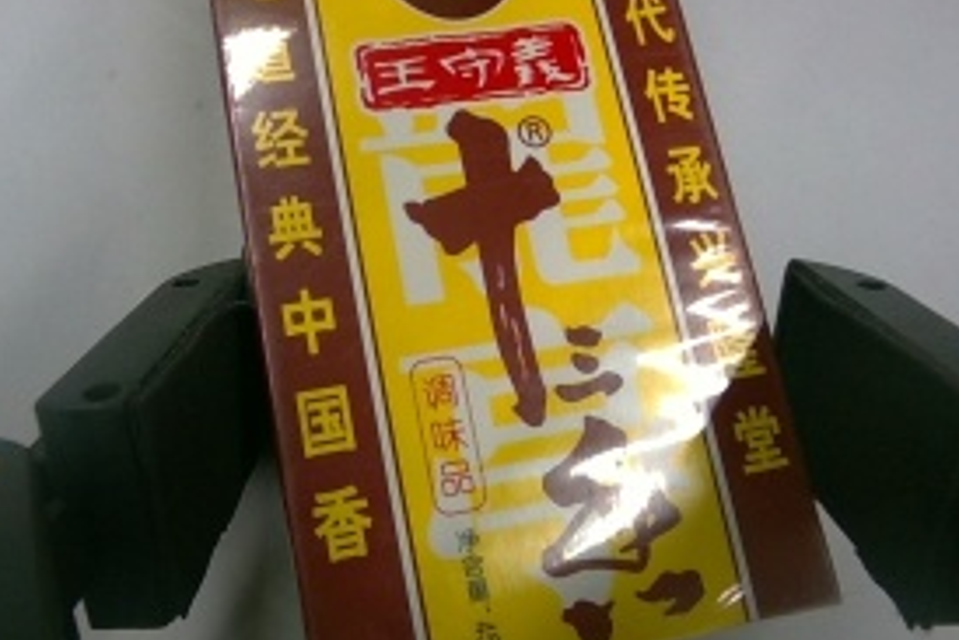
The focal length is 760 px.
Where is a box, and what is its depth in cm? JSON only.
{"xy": [551, 515], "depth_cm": 8.2}
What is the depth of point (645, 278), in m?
0.089
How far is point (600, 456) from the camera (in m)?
0.084
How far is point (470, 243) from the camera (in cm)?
8.7
